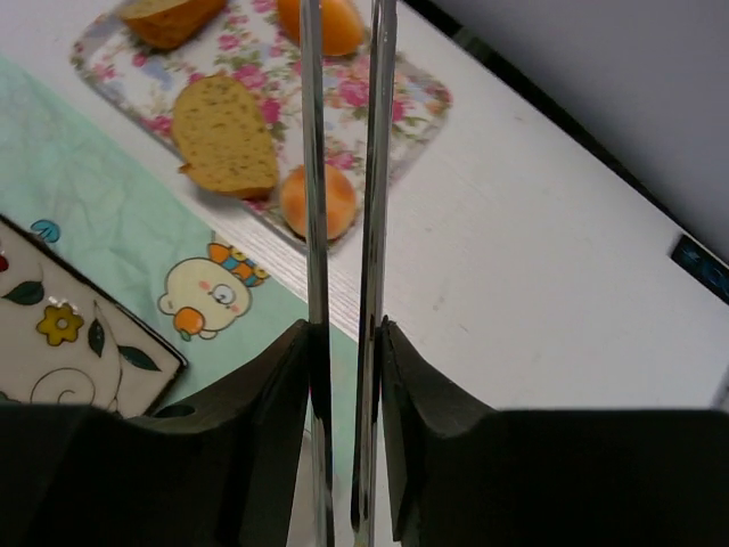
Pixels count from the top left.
Calculate the distance from the spot at pixel column 652, row 23 to the spot at pixel column 579, row 277.
Options: 59.4cm | 36.0cm | 21.8cm | 98.0cm
21.8cm
distance from the spot at pixel column 516, row 138 to the spot at pixel column 452, row 519?
Options: 21.4cm | 66.7cm | 31.3cm | 45.7cm
45.7cm
For this photo, is the spot at pixel column 652, row 23 or the spot at pixel column 516, row 138 closer to the camera?
Options: the spot at pixel column 516, row 138 | the spot at pixel column 652, row 23
the spot at pixel column 652, row 23
Please determine how far apart the spot at pixel column 429, row 380 and the spot at pixel column 39, row 384 are.
Options: 37.0cm | 77.4cm
37.0cm
